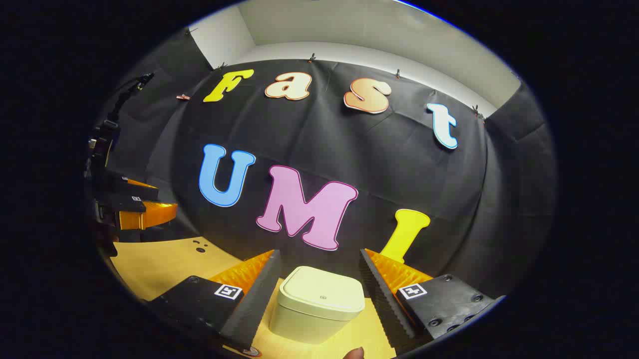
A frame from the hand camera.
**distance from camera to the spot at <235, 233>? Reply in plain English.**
I'd estimate 0.660 m.

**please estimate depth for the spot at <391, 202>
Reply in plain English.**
About 0.533 m from the camera.

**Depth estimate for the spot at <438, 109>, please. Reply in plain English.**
Approximately 0.524 m.

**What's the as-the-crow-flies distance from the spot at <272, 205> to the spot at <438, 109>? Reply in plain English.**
~0.903 m

